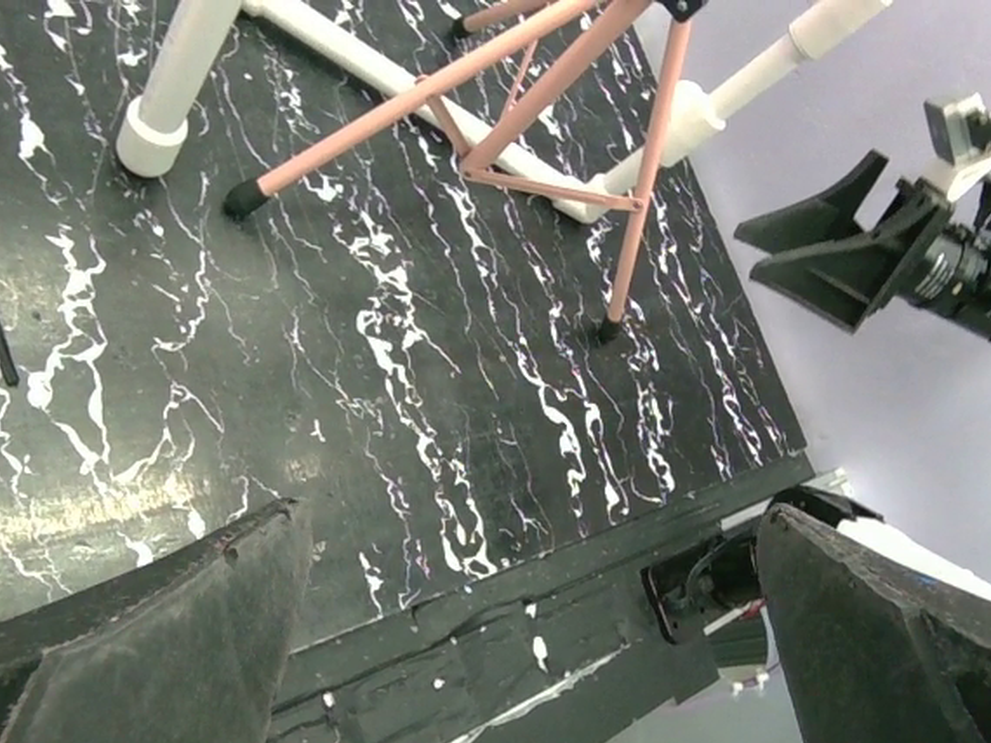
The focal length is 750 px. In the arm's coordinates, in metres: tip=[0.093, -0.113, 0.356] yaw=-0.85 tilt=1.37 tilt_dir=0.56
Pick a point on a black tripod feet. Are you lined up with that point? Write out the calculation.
Black tripod feet: at (246, 199)
Spot straight below the gripper: (120, 674)
Gap right in the image ~ 0.006 m
Gap up in the image ~ 0.309 m
Image right, in the arm's axes = (cos(yaw), sin(yaw)) = (cos(-0.85), sin(-0.85)) = (0.660, -0.751)
Image up, in the arm's axes = (-sin(yaw), cos(yaw)) = (0.751, 0.660)
Move = gap right * image right + gap up * image up = 0.006 * (0.660, -0.751) + 0.309 * (0.751, 0.660) = (0.236, 0.199) m
Goal = tip + move = (0.093, -0.113) + (0.236, 0.199) = (0.329, 0.086) m
Distance to move = sqrt(0.236**2 + 0.199**2) = 0.309 m
Lined up (within 0.02 m)? 0.309 >= 0.02, so no
